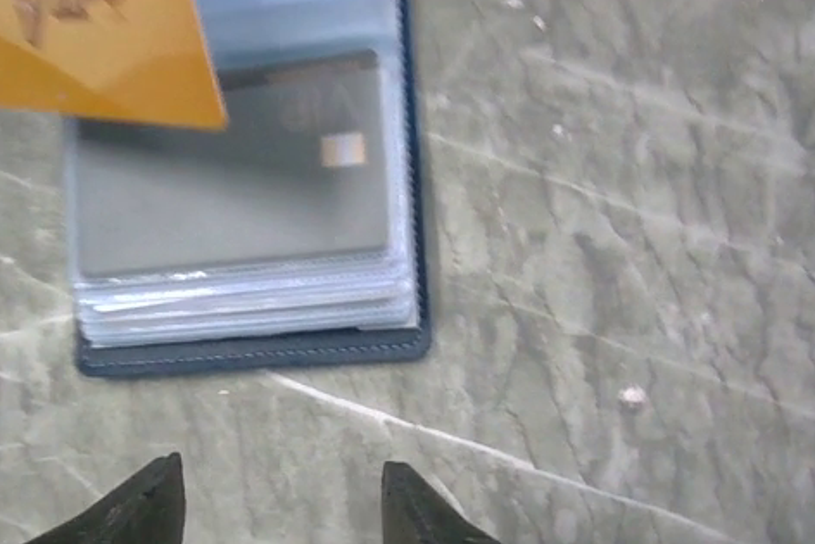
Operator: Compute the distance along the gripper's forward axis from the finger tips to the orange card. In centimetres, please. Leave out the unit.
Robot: 7.9
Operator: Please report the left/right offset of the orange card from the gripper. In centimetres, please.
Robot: left by 4.5
